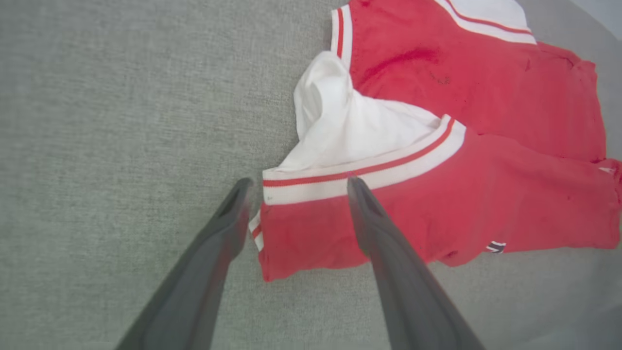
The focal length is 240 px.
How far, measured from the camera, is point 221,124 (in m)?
0.14

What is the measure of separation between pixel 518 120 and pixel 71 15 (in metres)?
0.35

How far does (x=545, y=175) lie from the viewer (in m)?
0.20

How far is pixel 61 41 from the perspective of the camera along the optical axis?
11.9cm

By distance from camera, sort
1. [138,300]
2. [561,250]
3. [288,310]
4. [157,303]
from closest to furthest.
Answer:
1. [157,303]
2. [138,300]
3. [288,310]
4. [561,250]

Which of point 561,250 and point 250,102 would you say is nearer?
point 250,102

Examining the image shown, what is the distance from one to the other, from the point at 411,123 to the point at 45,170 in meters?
0.21

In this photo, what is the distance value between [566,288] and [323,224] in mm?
329

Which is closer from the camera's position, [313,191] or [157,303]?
[157,303]

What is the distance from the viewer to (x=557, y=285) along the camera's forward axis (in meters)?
0.25

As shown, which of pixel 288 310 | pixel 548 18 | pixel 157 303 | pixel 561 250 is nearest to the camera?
pixel 157 303

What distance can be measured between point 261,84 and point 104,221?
0.11 meters

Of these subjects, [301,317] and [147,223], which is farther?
[301,317]

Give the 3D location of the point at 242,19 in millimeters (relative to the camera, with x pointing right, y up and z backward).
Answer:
(-43, 94, -151)

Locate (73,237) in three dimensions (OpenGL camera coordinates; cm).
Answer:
(-11.8, -3.6, -11.3)

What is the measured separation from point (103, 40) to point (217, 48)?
0.06 m

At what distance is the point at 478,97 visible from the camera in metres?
0.20

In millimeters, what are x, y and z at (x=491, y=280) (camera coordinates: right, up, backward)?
(165, -104, -209)

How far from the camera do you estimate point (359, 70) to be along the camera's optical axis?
164mm

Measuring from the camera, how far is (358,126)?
0.14 m

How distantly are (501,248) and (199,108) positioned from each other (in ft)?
0.85

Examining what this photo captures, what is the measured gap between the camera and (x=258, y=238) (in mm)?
140

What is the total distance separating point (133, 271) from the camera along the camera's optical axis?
120mm
